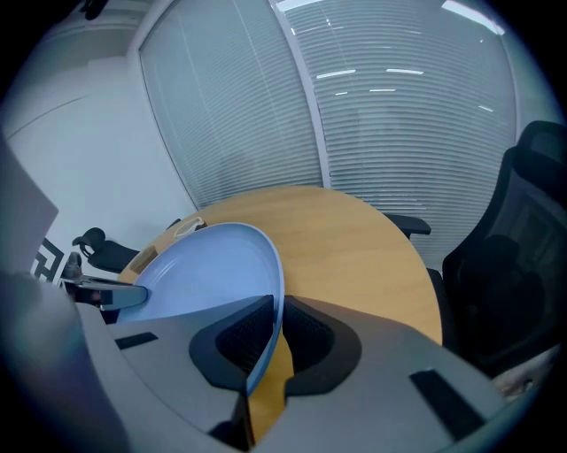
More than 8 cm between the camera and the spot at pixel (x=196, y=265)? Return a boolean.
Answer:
true
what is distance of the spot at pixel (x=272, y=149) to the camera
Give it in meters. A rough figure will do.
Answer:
0.59 m
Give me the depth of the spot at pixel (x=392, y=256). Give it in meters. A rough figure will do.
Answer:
0.18 m
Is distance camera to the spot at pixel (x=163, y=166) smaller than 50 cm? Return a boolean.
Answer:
false
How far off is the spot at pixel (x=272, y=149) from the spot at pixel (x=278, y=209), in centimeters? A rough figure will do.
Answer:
37 cm
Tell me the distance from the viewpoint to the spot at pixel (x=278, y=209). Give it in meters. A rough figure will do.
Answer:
0.41 m
